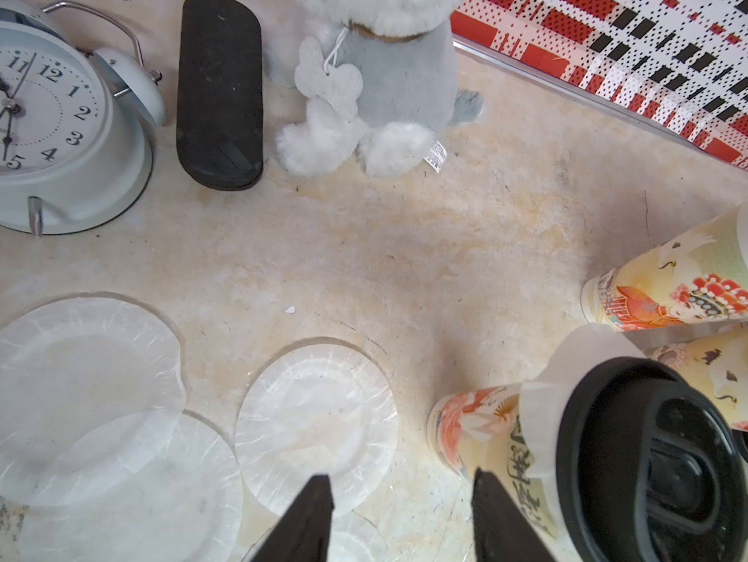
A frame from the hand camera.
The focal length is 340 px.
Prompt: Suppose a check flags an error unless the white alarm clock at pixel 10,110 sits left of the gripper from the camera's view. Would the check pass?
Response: Yes.

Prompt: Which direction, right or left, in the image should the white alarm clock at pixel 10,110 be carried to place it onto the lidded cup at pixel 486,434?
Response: Right.

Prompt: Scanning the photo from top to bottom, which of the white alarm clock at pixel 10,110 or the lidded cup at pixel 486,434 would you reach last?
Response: The lidded cup.

